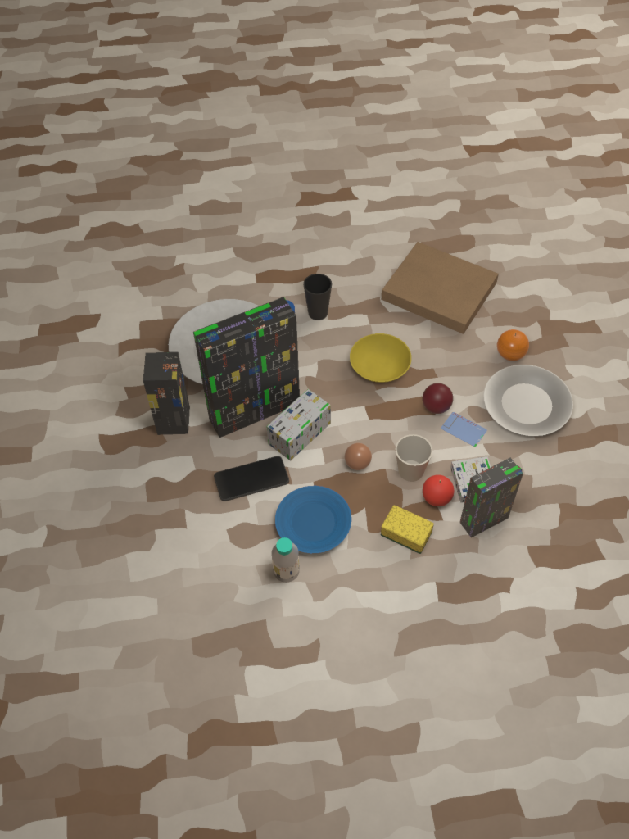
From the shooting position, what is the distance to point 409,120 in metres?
2.582

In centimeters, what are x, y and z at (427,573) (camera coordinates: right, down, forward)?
(21.9, 29.9, 178.6)

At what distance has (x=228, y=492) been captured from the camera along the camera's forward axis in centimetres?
188.6

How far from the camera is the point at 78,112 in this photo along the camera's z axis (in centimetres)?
261.9

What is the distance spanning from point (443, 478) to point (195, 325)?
0.702 meters

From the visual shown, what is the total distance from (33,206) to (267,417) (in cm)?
92.8

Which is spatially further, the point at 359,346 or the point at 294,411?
the point at 359,346

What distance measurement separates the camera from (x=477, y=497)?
1.714m

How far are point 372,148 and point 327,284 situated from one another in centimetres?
59.8

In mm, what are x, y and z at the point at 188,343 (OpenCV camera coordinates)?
(-290, -175, 2115)

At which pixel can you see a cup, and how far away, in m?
[318, 295], 2.075 m

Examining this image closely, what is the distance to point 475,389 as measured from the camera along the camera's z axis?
2.039 meters

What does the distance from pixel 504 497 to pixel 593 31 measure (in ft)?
5.836

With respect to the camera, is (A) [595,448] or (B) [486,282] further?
(B) [486,282]

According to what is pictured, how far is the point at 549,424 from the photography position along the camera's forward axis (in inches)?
77.56

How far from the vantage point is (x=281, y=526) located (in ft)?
6.010

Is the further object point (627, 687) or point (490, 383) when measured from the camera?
point (490, 383)

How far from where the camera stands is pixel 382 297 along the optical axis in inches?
86.14
